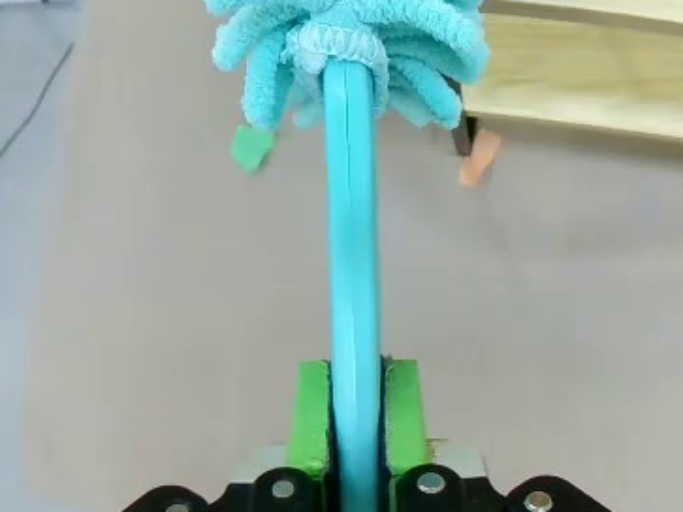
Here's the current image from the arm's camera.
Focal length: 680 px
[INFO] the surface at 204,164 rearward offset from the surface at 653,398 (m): 0.087
